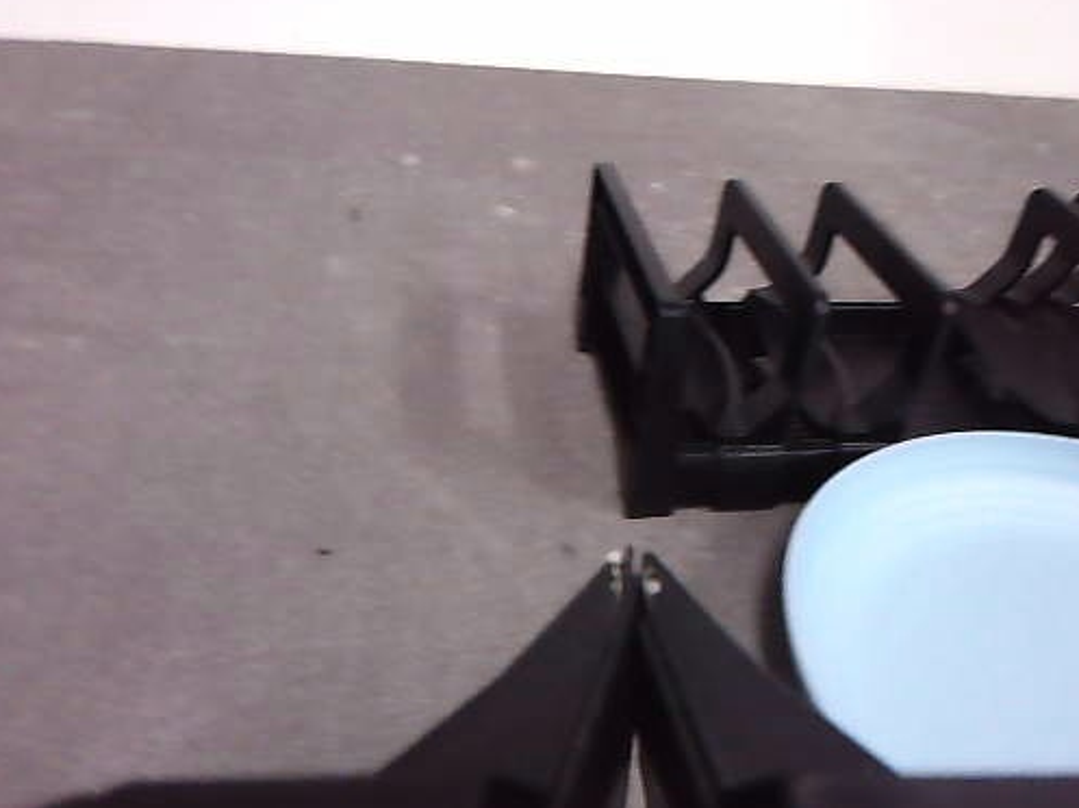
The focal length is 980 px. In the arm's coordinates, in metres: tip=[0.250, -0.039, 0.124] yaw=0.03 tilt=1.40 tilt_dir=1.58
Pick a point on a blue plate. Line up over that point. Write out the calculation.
Blue plate: at (1051, 624)
Going straight down, the gripper lands: below the image
Error right in the image ~ 0.145 m
Error up in the image ~ 0.127 m
Image right, in the arm's axes = (cos(yaw), sin(yaw)) = (cos(0.03), sin(0.03)) = (1.000, 0.030)
Image up, in the arm's axes = (-sin(yaw), cos(yaw)) = (-0.030, 1.000)
Move = error right * image right + error up * image up = 0.145 * (1.000, 0.030) + 0.127 * (-0.030, 1.000) = (0.141, 0.131) m
Target = tip + move = (0.250, -0.039) + (0.141, 0.131) = (0.391, 0.092) m
Length of the move = sqrt(0.141**2 + 0.131**2) = 0.192 m
Lined up before the move (within 0.02 m)? 0.192 >= 0.02, so no
